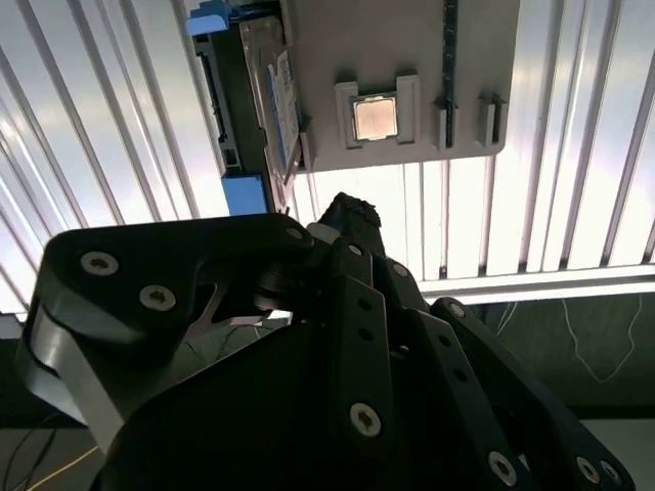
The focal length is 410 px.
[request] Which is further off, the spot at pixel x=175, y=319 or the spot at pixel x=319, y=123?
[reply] The spot at pixel x=319, y=123.
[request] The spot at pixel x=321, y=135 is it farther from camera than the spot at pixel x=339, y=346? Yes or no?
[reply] Yes.
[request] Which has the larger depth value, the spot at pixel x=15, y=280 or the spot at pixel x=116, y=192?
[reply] The spot at pixel x=15, y=280.
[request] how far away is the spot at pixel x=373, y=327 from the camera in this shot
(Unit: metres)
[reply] Approx. 0.087m.
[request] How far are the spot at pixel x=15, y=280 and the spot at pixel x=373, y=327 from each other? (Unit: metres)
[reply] Approx. 0.515m.
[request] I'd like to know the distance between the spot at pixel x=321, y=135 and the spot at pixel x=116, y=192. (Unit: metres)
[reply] Approx. 0.209m.
